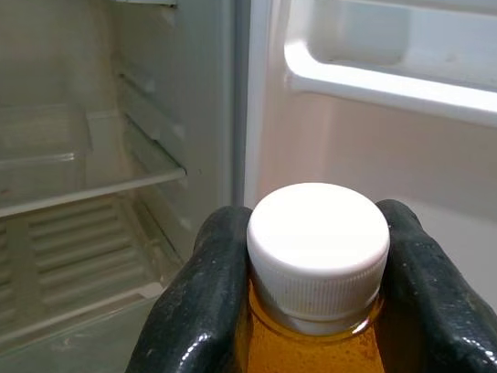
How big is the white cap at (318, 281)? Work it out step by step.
True size ≈ 3.2 cm
Opposite edges: (318, 183), (318, 335)
Apparent size = 335 - 183 = 152 px
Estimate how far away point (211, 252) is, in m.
0.070
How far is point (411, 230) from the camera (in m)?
0.076
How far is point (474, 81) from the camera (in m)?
0.196
